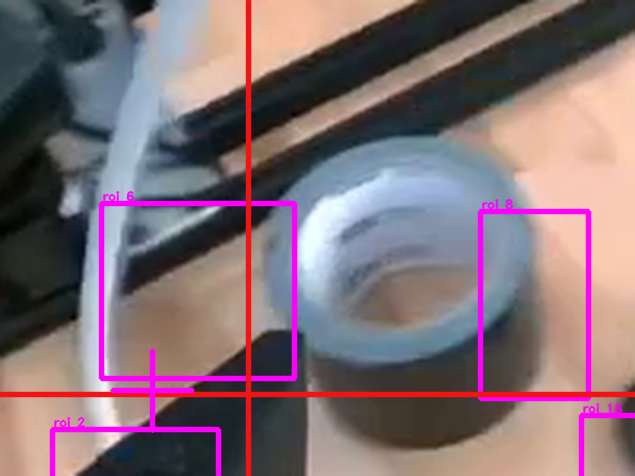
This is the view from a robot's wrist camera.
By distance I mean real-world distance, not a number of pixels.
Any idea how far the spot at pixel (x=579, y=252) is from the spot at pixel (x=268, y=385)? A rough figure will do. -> 38 centimeters
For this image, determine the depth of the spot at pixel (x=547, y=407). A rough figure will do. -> 42 centimeters
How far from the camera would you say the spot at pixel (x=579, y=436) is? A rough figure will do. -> 41 centimeters
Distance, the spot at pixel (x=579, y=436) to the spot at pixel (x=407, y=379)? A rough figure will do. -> 8 centimeters
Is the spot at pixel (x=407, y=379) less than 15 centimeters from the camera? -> no
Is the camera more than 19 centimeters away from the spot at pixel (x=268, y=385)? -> no
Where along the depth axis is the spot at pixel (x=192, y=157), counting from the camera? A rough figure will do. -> 52 centimeters
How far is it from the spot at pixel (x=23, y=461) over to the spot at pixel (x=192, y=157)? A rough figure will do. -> 16 centimeters
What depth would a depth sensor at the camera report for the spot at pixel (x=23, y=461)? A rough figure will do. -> 46 centimeters
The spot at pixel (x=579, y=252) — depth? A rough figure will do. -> 45 centimeters
